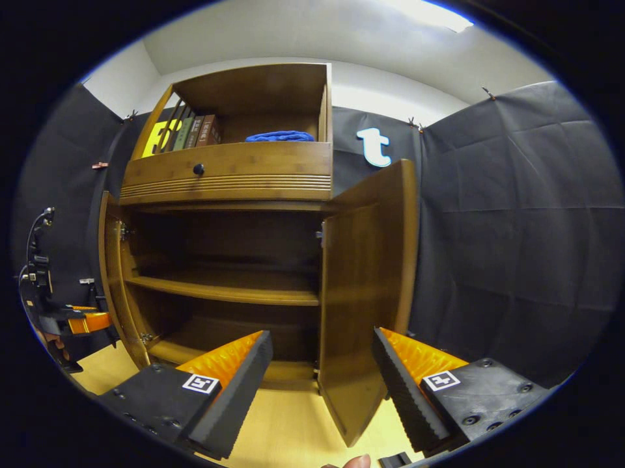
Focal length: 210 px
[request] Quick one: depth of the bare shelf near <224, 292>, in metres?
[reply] I'd estimate 0.424 m.
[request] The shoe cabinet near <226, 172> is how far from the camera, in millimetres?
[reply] It's 393 mm away.
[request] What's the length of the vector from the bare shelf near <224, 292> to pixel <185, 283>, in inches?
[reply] Straight line: 5.3 in.
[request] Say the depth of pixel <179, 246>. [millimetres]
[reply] That's 673 mm.
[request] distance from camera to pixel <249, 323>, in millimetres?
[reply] Maybe 726 mm.
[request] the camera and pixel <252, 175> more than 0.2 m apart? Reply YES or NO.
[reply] YES
